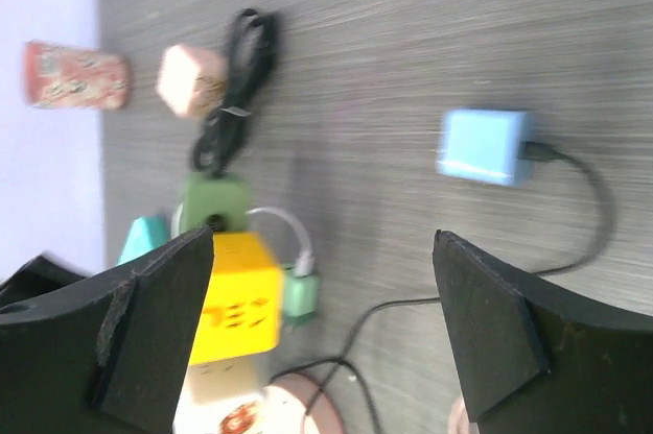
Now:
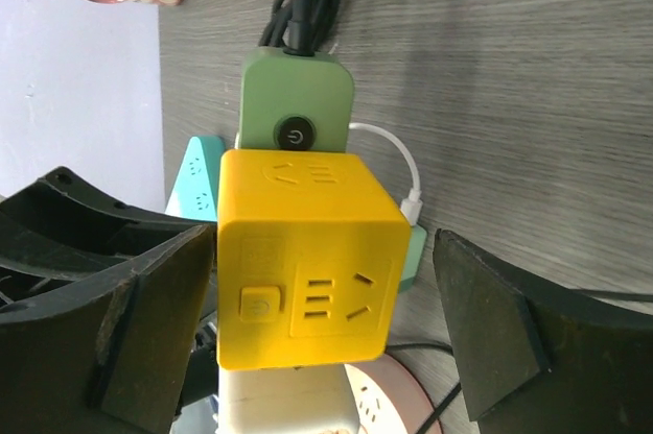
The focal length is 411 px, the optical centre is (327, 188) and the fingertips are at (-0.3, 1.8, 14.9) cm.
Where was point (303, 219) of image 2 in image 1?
[221, 274]
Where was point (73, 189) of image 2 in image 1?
[51, 273]
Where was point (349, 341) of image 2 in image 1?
[253, 340]
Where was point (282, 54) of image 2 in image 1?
[207, 180]
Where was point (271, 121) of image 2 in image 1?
[200, 218]
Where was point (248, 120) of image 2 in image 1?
[187, 218]
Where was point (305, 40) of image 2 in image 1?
[221, 164]
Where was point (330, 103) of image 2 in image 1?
[236, 205]
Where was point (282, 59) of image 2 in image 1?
[206, 181]
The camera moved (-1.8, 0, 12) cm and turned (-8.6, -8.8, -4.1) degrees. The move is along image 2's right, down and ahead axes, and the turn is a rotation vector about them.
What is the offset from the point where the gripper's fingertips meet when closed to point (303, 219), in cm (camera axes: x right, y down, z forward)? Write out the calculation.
Same point in image 1: (221, 274)
Lens distortion: small
Corrected for the turn = (221, 274) rotated by (8.6, 8.8, 4.1) degrees = (284, 204)
Parallax in x = 284 - 303 = -19 px
Pixels from centre = 284 - 327 = -43 px
Depth = (focal length * move right - pixels from centre * move ahead) / parallax = (411 * (-1.8) - (-43) * 12) / (-19) = (-739.8 - (-516)) / (-19) = -223.8 / (-19) = 11.8 cm
Right of the camera = (x - centre x) * depth / focal length = (303 - 327) * 11.8 / 411 = -0.7 cm
Down from the camera = (y - centre y) * depth / focal length = (219 - 188) * 11.8 / 411 = 0.9 cm
From the fingertips = (right, down, depth) - fingertips = (-0.7, 0.9, 11.8) - (-0.3, 1.8, 14.9) = (-0.4, -0.9, -3.1) cm
Would closing now pinch that exact spot? no
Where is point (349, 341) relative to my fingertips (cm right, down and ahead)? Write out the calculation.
Same point in image 1: (253, 340)
Lens distortion: small
Corrected for the turn = (253, 340) rotated by (8.6, 8.8, 4.1) degrees = (311, 268)
Parallax in y = 268 - 341 = -73 px
Pixels from centre = 268 - 188 = 80 px
Depth = (focal length * move down - pixels from centre * move ahead) / parallax = (411 * 0 - 80 * 12) / (-73) = (0 - 960) / (-73) = -960 / (-73) = 13.2 cm
Right of the camera = (x - centre x) * depth / focal length = (349 - 327) * 13.2 / 411 = 0.7 cm
Down from the camera = (y - centre y) * depth / focal length = (341 - 188) * 13.2 / 411 = 4.9 cm
From the fingertips = (right, down, depth) - fingertips = (0.7, 4.9, 13.2) - (-0.3, 1.8, 14.9) = (1.0, 3.1, -1.7) cm
Would closing now pinch that exact spot? maybe
